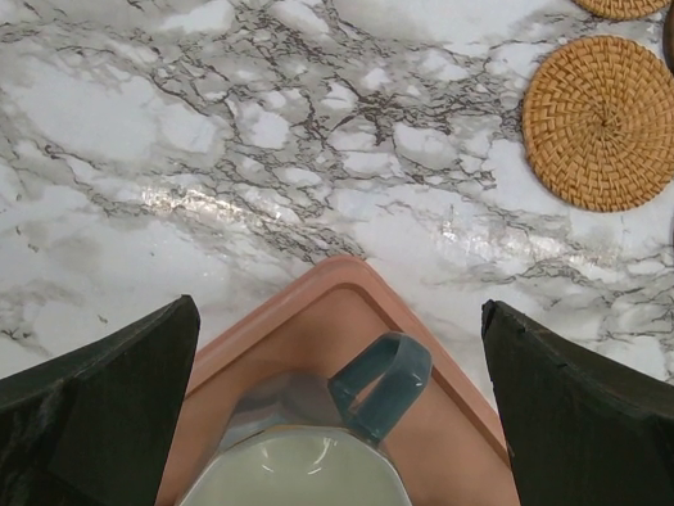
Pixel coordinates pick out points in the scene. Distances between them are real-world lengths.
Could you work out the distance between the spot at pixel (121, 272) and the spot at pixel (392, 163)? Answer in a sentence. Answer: The real-world distance between the spot at pixel (121, 272) and the spot at pixel (392, 163) is approximately 16.5 centimeters.
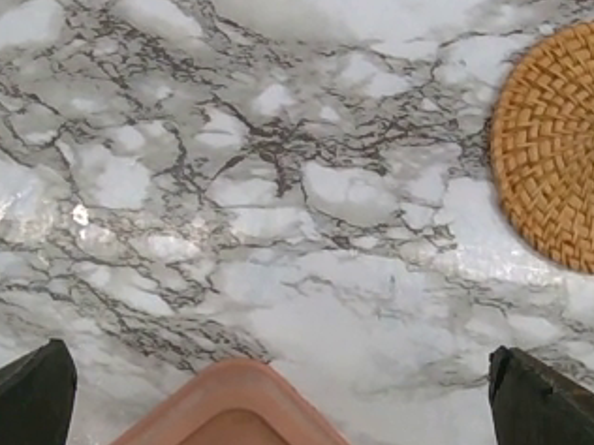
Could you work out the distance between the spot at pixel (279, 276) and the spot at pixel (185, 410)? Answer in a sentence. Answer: The real-world distance between the spot at pixel (279, 276) and the spot at pixel (185, 410) is approximately 6.7 centimeters.
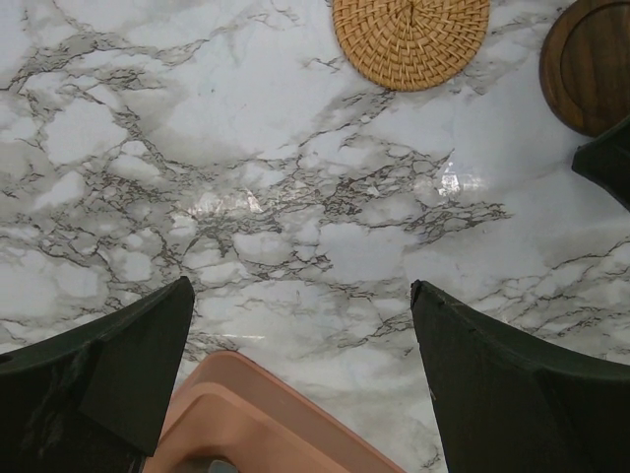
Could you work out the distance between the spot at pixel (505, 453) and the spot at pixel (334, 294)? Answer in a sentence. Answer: The real-world distance between the spot at pixel (505, 453) and the spot at pixel (334, 294) is approximately 18.9 centimeters.
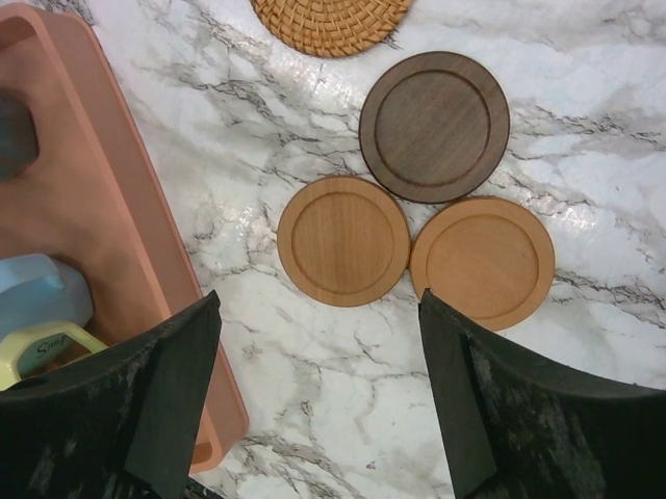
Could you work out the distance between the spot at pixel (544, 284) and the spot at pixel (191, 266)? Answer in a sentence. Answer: The real-world distance between the spot at pixel (544, 284) and the spot at pixel (191, 266) is approximately 24.5 centimeters.
